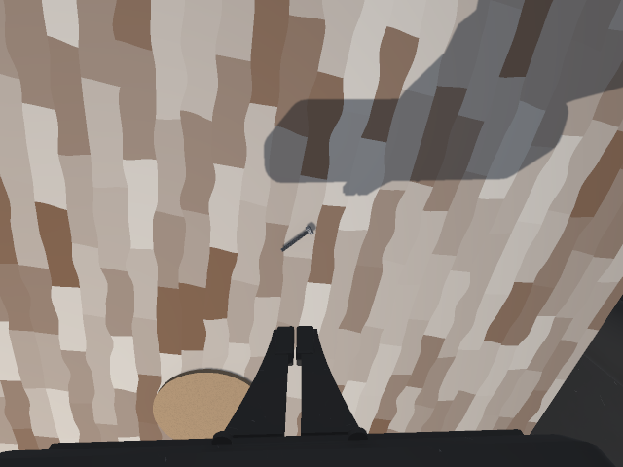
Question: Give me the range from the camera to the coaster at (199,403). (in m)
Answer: 0.266 meters.

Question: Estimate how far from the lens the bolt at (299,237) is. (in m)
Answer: 0.209 meters.

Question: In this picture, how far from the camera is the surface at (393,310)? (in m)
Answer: 0.244 meters.

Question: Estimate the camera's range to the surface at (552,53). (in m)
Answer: 0.178 meters.

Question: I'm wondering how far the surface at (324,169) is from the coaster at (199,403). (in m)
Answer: 0.243 meters.

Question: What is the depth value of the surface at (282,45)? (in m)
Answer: 0.169 meters.

